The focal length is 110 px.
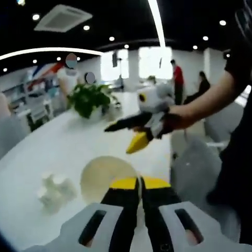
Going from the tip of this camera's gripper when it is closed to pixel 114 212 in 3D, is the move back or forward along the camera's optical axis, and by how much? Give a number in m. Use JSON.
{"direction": "back", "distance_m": 0.066}

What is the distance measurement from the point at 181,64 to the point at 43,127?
5341mm

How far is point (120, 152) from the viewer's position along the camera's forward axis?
511mm

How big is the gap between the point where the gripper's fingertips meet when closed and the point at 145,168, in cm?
31.8

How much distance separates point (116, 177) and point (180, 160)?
0.34 metres

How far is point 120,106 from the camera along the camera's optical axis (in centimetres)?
91.9

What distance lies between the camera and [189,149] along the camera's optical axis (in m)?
0.34

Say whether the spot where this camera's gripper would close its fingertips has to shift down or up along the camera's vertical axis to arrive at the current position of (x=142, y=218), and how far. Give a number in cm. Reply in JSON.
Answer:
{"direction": "down", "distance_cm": 20.1}

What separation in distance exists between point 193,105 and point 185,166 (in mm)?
200

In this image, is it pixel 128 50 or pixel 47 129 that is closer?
pixel 47 129

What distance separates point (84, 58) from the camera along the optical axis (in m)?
5.09

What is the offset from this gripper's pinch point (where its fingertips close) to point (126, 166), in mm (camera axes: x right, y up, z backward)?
(-9, 12, 10)

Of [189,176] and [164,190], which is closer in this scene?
[164,190]

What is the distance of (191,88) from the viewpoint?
4.30 meters

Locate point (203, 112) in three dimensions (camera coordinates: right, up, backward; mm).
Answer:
(215, 40, -260)

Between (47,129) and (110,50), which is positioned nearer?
(47,129)

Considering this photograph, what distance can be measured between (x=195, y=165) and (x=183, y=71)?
5.24 m

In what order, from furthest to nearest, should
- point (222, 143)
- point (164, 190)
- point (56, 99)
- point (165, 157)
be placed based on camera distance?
point (56, 99)
point (222, 143)
point (165, 157)
point (164, 190)

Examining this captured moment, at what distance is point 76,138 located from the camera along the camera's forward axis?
667mm

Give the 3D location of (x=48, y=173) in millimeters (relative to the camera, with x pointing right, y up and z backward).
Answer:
(-276, -161, -299)

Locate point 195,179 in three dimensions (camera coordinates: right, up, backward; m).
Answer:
(0.191, -0.151, -0.242)

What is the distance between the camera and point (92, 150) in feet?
1.78

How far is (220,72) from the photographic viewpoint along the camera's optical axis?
9.155ft

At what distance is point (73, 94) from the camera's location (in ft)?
2.44

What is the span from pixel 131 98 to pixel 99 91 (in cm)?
80.6

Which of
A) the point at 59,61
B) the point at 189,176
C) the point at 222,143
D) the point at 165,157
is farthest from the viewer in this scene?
the point at 59,61

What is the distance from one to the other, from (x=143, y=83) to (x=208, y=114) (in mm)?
3639
